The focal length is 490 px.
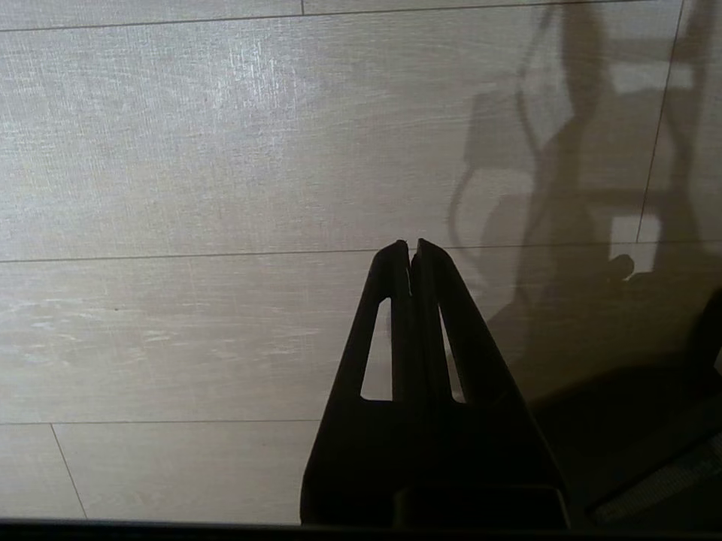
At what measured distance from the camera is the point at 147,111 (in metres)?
0.416

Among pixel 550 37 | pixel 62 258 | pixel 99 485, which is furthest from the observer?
pixel 99 485

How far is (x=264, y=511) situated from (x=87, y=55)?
1.710 ft

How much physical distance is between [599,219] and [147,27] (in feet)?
1.344

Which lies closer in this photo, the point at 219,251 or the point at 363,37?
the point at 363,37

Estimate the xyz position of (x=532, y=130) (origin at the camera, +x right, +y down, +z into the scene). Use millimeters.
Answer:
(143, -117, 407)

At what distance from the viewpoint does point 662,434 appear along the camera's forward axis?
31.5 cm

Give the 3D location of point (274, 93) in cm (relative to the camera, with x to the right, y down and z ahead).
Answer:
(-7.1, -14.5, 40.5)

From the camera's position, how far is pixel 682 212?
42.8cm

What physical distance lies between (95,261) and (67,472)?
29.6cm

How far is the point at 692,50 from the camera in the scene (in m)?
0.377

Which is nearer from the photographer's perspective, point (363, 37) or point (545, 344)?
point (363, 37)

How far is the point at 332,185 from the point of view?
433 mm

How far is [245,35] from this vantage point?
0.389 meters

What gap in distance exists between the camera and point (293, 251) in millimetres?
459

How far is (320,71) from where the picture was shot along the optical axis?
39.7cm

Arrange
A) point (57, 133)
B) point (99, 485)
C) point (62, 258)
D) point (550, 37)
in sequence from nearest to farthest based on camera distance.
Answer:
point (550, 37) < point (57, 133) < point (62, 258) < point (99, 485)

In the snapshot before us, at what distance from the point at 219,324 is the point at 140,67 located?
9.49 inches

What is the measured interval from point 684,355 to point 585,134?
253 millimetres

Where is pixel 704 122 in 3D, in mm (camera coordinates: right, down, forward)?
(282, -122, 397)

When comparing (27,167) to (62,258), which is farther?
(62,258)

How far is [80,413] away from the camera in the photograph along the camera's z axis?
55.2cm

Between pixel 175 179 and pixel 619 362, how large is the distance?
46.1 cm
